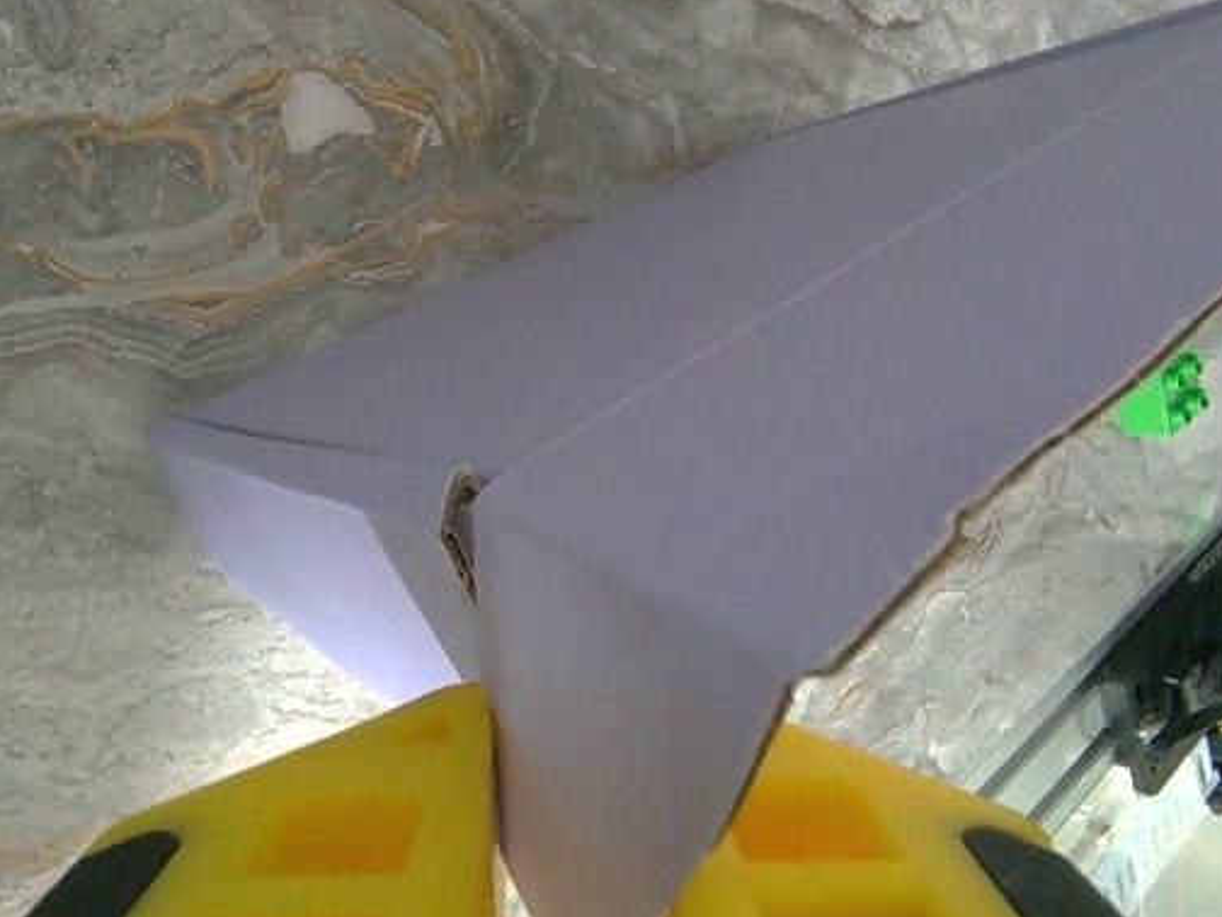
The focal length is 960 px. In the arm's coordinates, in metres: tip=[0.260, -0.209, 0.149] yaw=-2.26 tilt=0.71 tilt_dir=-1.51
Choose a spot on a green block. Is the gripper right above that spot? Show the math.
Green block: at (1172, 401)
Where the gripper would land: (254, 562)
Gap right in the picture ~ 0.383 m
Gap up in the picture ~ 0.029 m
Picture right, in the arm's axes = (cos(yaw), sin(yaw)) = (cos(-2.26), sin(-2.26)) = (-0.636, -0.772)
Picture up, in the arm's axes = (-sin(yaw), cos(yaw)) = (0.772, -0.636)
Move = gap right * picture right + gap up * picture up = 0.383 * (-0.636, -0.772) + 0.029 * (0.772, -0.636) = (-0.221, -0.314) m
Target = tip + move = (0.260, -0.209) + (-0.221, -0.314) = (0.039, -0.523) m
Length of the move = sqrt((-0.221)**2 + (-0.314)**2) = 0.384 m
Lined up (within 0.02 m)? 0.384 >= 0.02, so no
